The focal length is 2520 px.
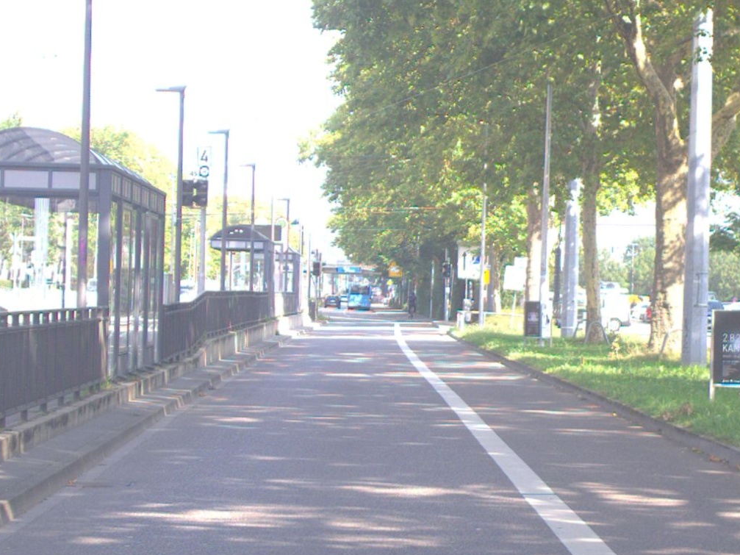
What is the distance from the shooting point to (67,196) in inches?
1261

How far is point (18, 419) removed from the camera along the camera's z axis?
19895mm

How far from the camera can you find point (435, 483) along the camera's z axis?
776 inches

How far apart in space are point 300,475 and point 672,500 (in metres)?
3.65

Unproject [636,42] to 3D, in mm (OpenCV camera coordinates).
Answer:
(5968, -5249, 56647)

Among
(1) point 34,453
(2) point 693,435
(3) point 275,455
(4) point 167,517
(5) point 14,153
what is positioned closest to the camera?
(4) point 167,517

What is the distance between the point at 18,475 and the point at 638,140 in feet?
178

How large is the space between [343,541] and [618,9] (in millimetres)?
37904

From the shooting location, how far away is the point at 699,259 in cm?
5197

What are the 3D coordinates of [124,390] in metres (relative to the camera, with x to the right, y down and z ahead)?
(-2.78, 1.27, 28.45)

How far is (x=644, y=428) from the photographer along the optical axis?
1088 inches

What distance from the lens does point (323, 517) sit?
16.8 meters

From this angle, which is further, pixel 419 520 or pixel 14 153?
pixel 14 153

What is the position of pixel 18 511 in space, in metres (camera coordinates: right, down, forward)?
(-2.24, 1.47, 16.01)

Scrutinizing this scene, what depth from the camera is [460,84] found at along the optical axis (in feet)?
224

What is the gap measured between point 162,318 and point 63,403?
34.2 ft

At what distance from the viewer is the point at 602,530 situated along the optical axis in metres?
15.8

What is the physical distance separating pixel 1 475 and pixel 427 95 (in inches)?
1946

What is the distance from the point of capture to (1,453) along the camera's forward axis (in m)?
18.2

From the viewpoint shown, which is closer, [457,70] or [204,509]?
[204,509]

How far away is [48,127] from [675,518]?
559 inches

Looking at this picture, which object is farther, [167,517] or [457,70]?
[457,70]

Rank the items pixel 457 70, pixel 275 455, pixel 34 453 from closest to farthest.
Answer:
1. pixel 34 453
2. pixel 275 455
3. pixel 457 70
